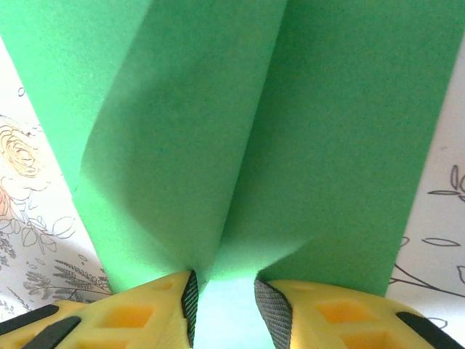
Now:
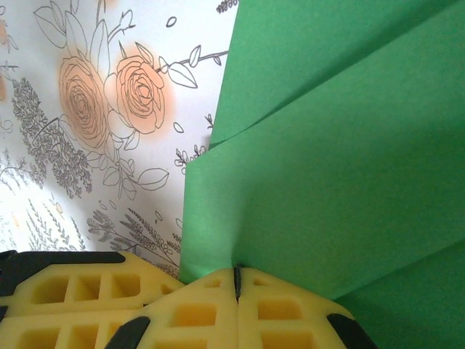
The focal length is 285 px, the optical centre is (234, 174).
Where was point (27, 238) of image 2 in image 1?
out of view
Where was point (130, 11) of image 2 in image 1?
out of view
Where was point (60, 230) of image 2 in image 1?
[2, 304]
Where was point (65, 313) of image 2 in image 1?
out of view
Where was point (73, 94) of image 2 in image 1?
out of view
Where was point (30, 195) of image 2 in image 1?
out of view
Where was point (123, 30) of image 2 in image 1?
out of view
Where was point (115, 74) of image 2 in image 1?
out of view
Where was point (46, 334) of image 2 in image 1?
out of view
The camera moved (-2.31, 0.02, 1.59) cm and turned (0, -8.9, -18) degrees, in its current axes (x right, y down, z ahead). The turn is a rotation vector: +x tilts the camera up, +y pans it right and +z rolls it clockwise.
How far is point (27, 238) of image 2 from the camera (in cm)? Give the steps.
Match in image 1: out of view, so can't triangulate
Depth by eye ~ 25.6 cm
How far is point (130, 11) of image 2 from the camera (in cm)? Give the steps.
Match in image 1: out of view, so can't triangulate
Depth by eye ~ 8.7 cm
